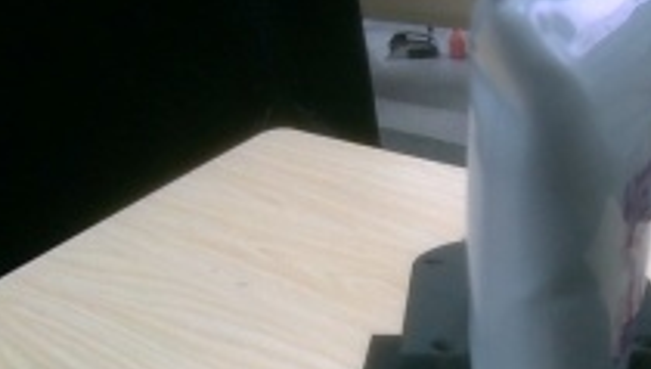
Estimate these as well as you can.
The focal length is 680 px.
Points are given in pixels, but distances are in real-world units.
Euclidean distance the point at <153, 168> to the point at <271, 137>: 0.79 metres
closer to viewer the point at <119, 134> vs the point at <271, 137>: The point at <271, 137>
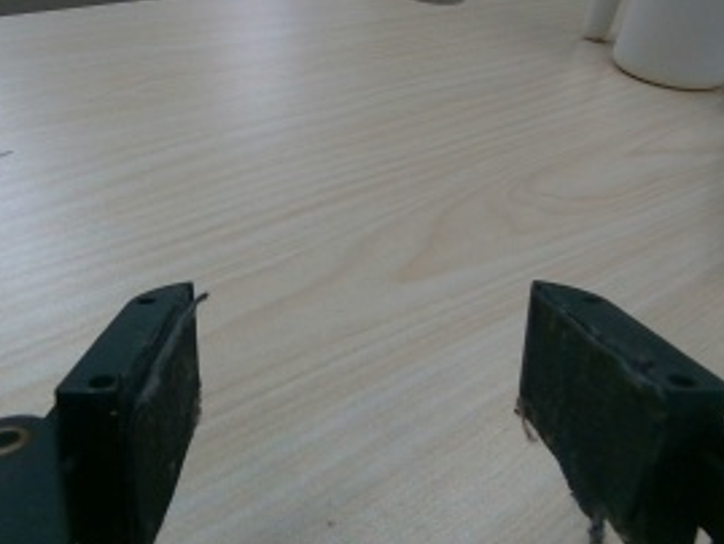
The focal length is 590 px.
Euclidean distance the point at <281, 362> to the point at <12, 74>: 0.28 metres
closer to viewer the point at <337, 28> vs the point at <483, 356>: The point at <483, 356>
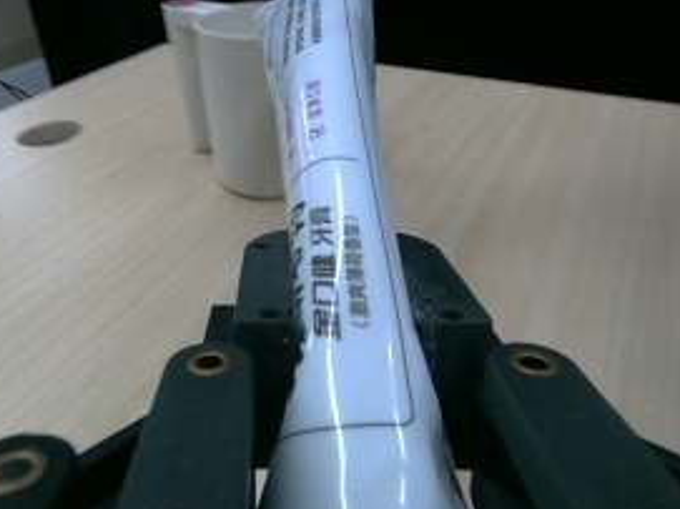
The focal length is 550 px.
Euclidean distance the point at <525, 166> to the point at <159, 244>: 0.23 metres
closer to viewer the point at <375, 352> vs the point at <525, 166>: The point at <375, 352>
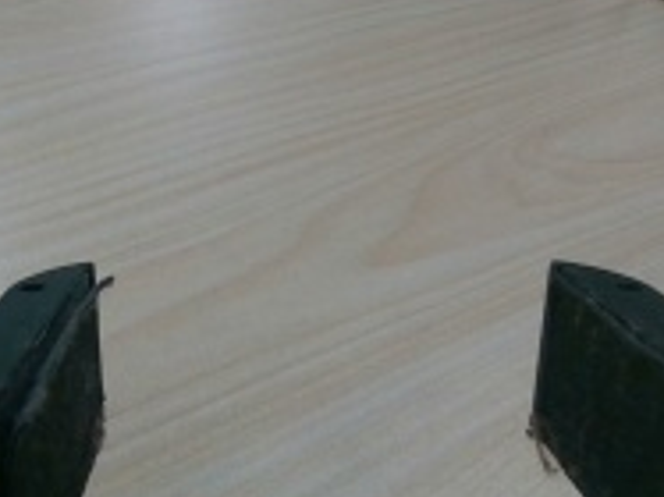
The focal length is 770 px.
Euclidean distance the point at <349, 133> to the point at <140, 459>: 0.14 metres
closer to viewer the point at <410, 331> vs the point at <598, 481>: The point at <598, 481>
